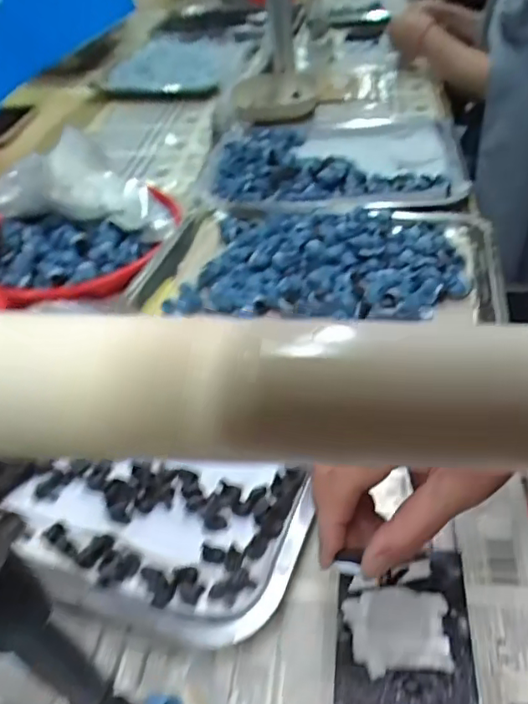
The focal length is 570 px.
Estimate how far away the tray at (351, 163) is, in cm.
78.1
